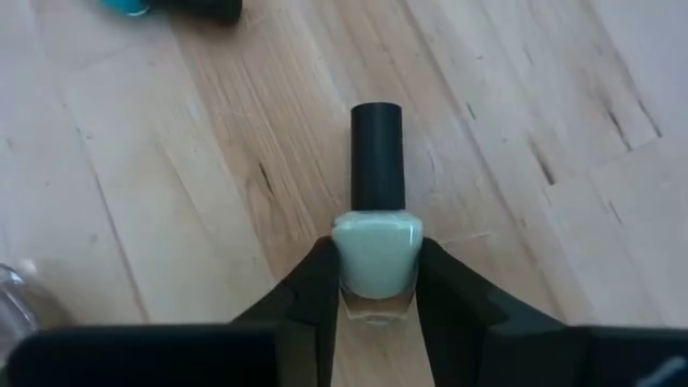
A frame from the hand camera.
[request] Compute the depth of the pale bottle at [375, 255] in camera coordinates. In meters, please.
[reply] 0.092 meters
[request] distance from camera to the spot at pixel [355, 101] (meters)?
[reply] 0.104 meters
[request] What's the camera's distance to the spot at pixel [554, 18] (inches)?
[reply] 4.0 inches
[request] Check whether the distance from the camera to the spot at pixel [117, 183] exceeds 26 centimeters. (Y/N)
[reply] N
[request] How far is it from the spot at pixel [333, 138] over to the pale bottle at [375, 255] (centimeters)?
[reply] 3.7 centimeters
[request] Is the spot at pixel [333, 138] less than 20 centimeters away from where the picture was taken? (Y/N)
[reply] Y
